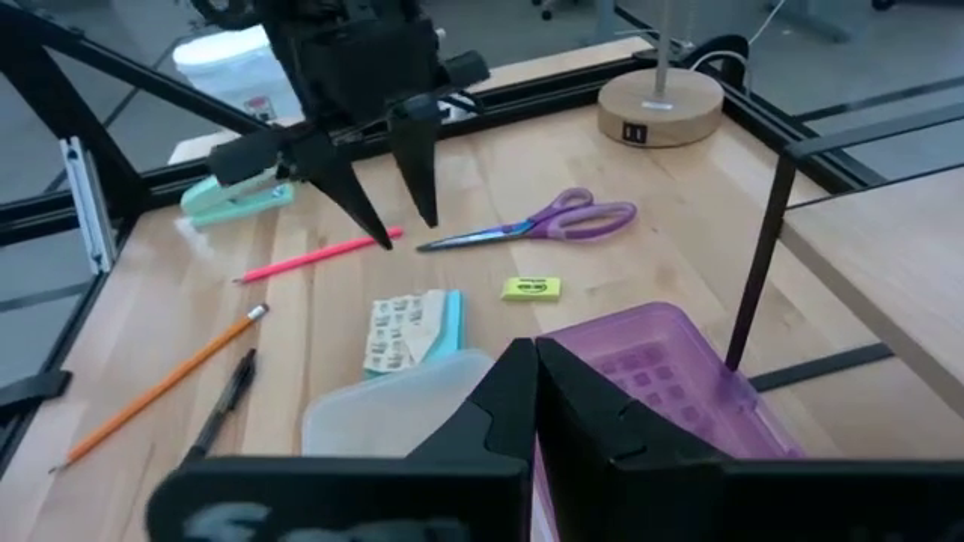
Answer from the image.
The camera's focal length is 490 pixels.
The handle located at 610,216 is the target. Which way does the pink-red pencil located at 333,250 have to move in the image to reach it, right or left?
right
For a robot that picked up the pink-red pencil located at 333,250, which way would it carry it to reach the purple-handled scissors, left or right in the frame?
right
Looking at the image, are the gripper's fingertips to the left or to the right of the orange pencil located at 259,310?
right
